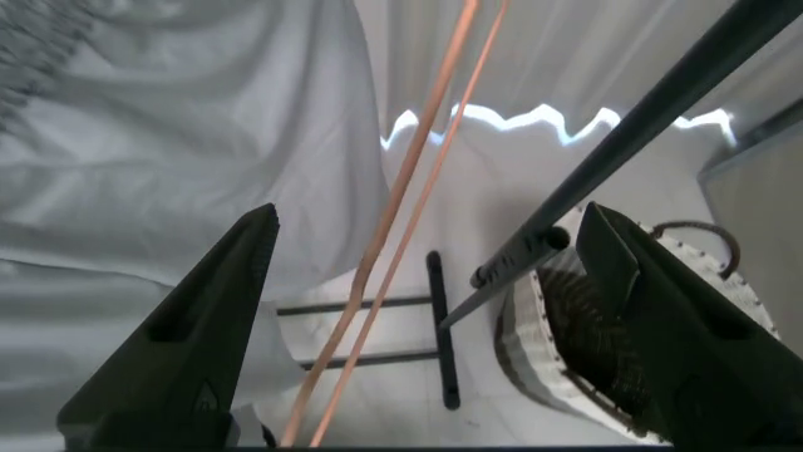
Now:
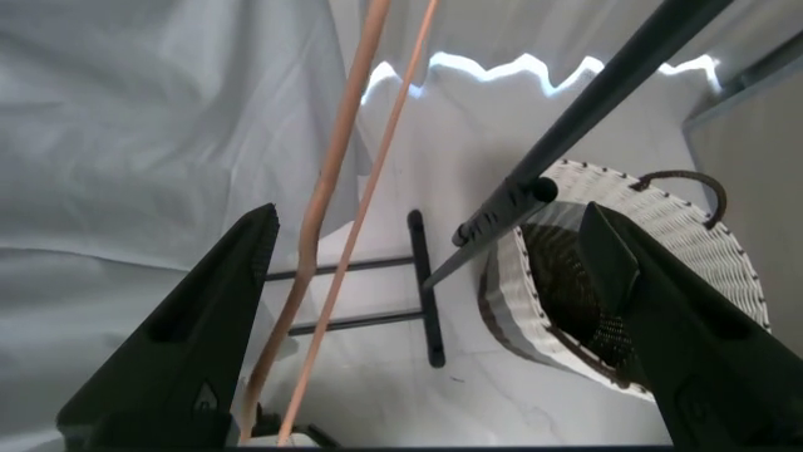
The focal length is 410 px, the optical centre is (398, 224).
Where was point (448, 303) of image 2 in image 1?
[464, 344]
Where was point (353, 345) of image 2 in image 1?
[368, 383]
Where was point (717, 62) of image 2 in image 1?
[731, 116]
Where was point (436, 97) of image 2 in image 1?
[456, 144]
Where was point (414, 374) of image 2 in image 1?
[429, 416]
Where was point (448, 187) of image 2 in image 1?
[466, 230]
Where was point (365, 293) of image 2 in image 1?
[383, 330]
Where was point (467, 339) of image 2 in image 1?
[482, 382]
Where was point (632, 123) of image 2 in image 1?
[649, 173]
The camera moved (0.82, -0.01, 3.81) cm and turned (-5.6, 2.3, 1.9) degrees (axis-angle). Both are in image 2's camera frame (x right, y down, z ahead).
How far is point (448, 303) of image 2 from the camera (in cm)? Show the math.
In image 1: (464, 344)
Lens distortion: small
Without the rotation = (464, 344) rotated by (5.6, -2.3, -1.9) degrees = (449, 299)
Parallax in y = 299 - 303 = -4 px, too small to triangulate
Depth ~ 108.5 cm
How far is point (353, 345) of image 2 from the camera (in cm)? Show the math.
In image 1: (368, 383)
Lens distortion: small
Without the rotation = (368, 383) rotated by (5.6, -2.3, -1.9) degrees = (357, 340)
Parallax in y = 340 - 345 = -5 px, too small to triangulate
Depth ~ 103.8 cm
